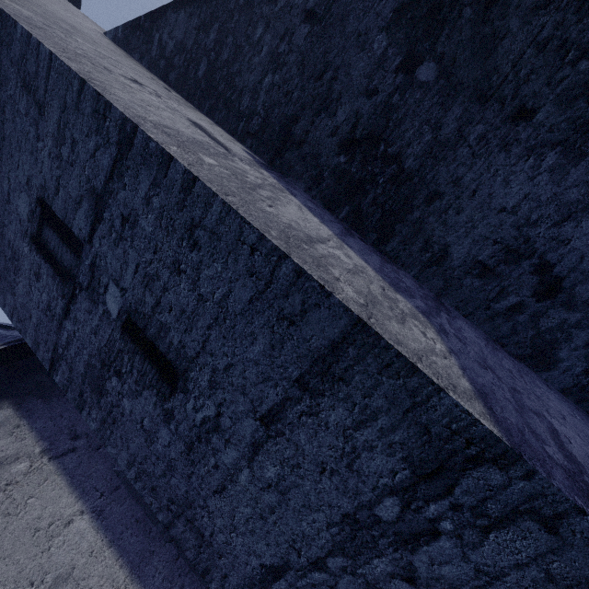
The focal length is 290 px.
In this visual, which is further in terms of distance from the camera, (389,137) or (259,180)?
(389,137)

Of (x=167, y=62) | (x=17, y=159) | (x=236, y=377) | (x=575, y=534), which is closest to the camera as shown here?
(x=575, y=534)

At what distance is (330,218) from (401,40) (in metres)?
2.14

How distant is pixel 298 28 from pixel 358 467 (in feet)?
16.9

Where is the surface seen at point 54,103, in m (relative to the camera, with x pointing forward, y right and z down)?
(2.72, -2.22, -1.77)

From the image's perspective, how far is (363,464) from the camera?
2.01 meters

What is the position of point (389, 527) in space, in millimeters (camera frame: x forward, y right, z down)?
(2014, 651, 1595)

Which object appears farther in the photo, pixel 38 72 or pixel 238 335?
pixel 38 72

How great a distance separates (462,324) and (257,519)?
2880 millimetres

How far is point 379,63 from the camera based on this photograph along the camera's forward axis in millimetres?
3613

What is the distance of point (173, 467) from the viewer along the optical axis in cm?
299

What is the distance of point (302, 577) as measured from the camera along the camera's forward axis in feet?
8.12

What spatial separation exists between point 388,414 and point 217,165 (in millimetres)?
2531

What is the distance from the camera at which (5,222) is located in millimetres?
3555

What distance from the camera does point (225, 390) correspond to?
2.46m

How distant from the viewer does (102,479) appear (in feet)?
12.9

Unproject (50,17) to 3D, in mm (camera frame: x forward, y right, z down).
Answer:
(3803, -3155, -3571)

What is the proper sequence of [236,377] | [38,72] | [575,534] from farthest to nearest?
[38,72] → [236,377] → [575,534]

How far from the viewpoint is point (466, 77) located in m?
3.21

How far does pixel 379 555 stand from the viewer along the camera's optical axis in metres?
2.09

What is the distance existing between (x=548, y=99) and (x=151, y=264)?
4112 millimetres

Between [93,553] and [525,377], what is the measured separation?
5185 mm

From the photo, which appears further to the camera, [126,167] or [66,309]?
[66,309]
